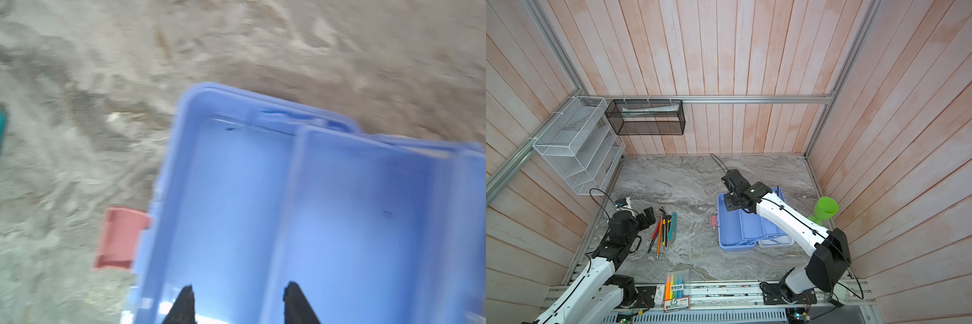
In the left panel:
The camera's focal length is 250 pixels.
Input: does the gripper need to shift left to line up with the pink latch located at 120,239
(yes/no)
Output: yes
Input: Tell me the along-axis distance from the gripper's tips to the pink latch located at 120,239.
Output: approximately 10.0 cm
